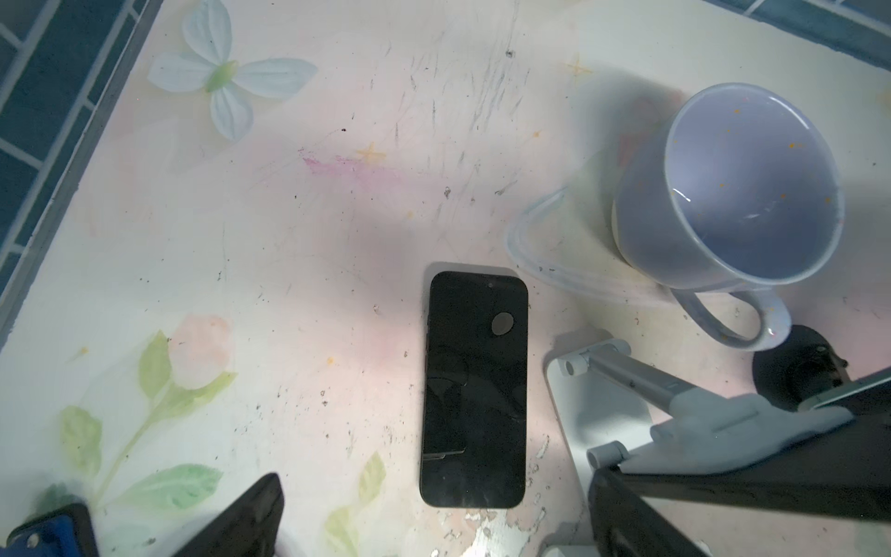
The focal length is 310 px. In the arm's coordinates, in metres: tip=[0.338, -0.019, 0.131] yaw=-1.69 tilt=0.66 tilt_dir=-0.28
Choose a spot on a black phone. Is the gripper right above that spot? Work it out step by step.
Black phone: at (474, 386)
Where the gripper would land: (406, 418)
Offset right in the picture ≈ 0.046 m
Offset up in the picture ≈ 0.021 m
Picture right, in the arm's axes = (cos(yaw), sin(yaw)) = (cos(-1.69), sin(-1.69)) = (-0.119, -0.993)
Picture up, in the arm's axes = (-sin(yaw), cos(yaw)) = (0.993, -0.119)
Move = offset right × picture right + offset up × picture up = 0.046 × (-0.119, -0.993) + 0.021 × (0.993, -0.119) = (0.015, -0.048) m
Target = tip + move = (0.338, -0.019) + (0.015, -0.048) = (0.353, -0.067) m
Length of the move = √(0.015² + (-0.048)²) = 0.050 m
Lined up (within 0.02 m)? 0.050 ≥ 0.02, so no
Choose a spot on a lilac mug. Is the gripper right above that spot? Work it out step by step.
Lilac mug: at (733, 192)
Where the gripper would land: (406, 418)
Offset right in the picture ≈ 0.237 m
Offset up in the picture ≈ 0.151 m
Picture right, in the arm's axes = (cos(yaw), sin(yaw)) = (cos(-1.69), sin(-1.69)) = (-0.119, -0.993)
Picture up, in the arm's axes = (-sin(yaw), cos(yaw)) = (0.993, -0.119)
Move = offset right × picture right + offset up × picture up = 0.237 × (-0.119, -0.993) + 0.151 × (0.993, -0.119) = (0.122, -0.253) m
Target = tip + move = (0.338, -0.019) + (0.122, -0.253) = (0.460, -0.272) m
Length of the move = √(0.122² + (-0.253)²) = 0.281 m
Lined up (within 0.02 m)? 0.281 ≥ 0.02, so no
